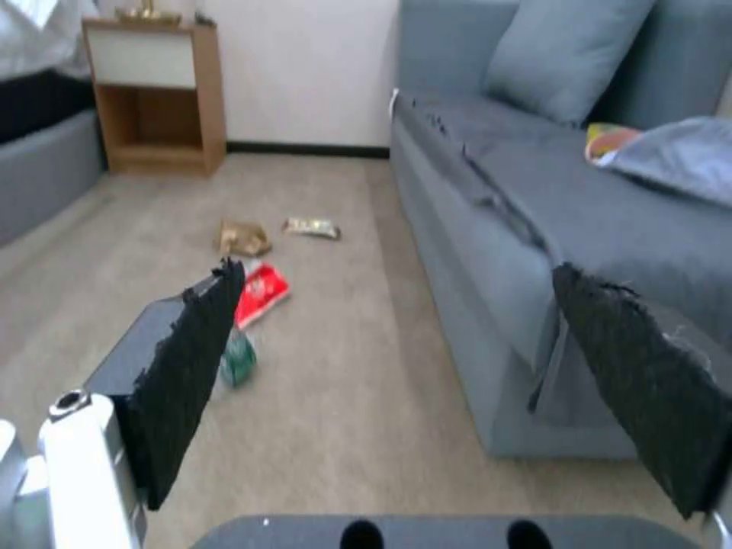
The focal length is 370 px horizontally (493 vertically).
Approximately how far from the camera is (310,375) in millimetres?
764

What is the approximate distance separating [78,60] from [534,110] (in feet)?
5.430

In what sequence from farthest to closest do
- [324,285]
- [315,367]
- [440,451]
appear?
[324,285], [315,367], [440,451]

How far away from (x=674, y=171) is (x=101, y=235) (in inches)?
57.03

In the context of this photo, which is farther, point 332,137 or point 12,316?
point 332,137

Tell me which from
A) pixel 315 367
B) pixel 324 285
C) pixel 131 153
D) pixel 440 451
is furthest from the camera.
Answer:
pixel 131 153

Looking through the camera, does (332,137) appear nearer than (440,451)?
No

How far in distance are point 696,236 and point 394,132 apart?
1.084 metres

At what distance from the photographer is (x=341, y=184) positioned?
1599mm

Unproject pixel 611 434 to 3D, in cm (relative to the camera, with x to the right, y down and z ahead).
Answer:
(40.5, 19.5, 61.2)

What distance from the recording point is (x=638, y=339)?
0.087 m

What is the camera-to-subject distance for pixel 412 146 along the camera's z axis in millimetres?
1155

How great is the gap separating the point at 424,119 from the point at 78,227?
3.601 feet

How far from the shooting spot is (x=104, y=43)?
1354 mm

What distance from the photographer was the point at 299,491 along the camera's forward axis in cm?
58.0

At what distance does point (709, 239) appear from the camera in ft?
1.743

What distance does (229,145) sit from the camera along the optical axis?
1.841 metres

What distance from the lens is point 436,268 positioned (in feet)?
3.118

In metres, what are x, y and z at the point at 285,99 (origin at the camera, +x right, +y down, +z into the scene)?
(-0.394, -0.646, 1.794)

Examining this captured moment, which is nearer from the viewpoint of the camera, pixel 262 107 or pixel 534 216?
pixel 534 216

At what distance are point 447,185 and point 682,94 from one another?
0.750 meters

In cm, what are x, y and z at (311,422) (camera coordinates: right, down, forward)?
(-10.2, 19.9, 68.0)

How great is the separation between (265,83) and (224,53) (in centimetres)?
20.3
